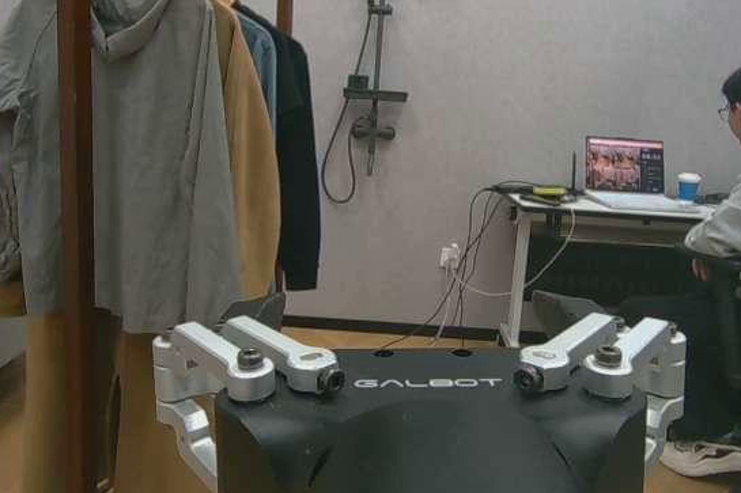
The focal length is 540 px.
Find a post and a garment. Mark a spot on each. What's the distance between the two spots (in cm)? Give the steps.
Post: pixel (79, 368), depth ≈ 96.6 cm
Garment: pixel (294, 135), depth ≈ 127.3 cm
Offset across the image ≈ 56.4 cm
Depth offset = 127.3 - 96.6 = 30.7 cm
Total distance = √(offset across the image² + depth offset²) = √(56.4² + 30.7²) = 64.2 cm
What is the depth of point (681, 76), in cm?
238.8
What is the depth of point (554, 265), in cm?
221.3
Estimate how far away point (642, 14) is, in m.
2.36
